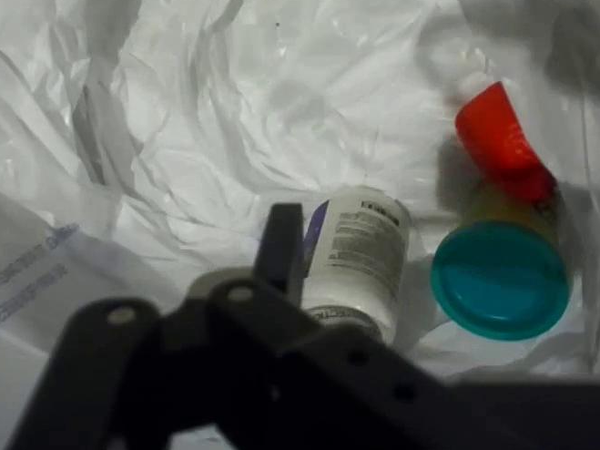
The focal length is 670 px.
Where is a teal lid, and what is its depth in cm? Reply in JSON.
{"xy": [498, 267], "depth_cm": 25.0}
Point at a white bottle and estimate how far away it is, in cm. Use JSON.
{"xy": [361, 224], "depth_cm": 28.7}
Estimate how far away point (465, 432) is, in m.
0.075
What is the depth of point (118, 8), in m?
0.292
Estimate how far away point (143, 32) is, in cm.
30.1
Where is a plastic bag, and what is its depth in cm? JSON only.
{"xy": [150, 16], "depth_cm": 29.4}
